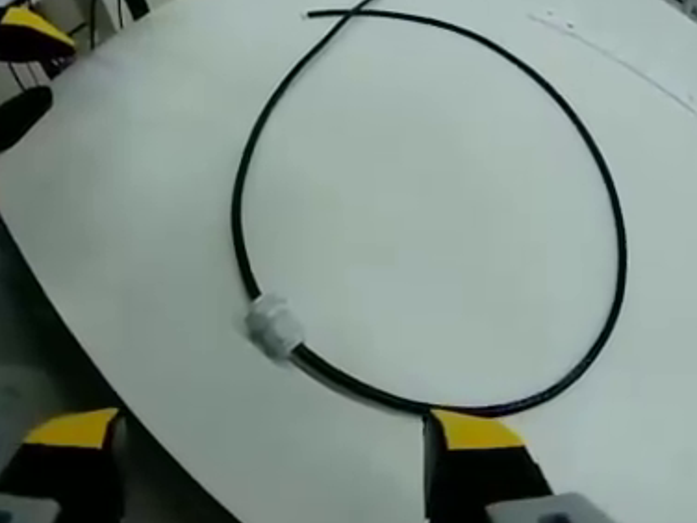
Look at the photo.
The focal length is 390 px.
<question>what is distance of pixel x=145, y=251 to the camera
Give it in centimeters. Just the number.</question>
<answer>23</answer>
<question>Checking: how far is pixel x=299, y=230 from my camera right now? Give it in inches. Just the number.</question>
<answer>9</answer>
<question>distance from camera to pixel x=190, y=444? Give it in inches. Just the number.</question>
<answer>7</answer>
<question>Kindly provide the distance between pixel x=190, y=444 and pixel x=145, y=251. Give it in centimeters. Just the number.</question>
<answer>13</answer>
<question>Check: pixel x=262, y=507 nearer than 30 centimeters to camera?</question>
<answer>Yes</answer>
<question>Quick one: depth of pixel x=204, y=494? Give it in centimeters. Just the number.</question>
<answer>16</answer>
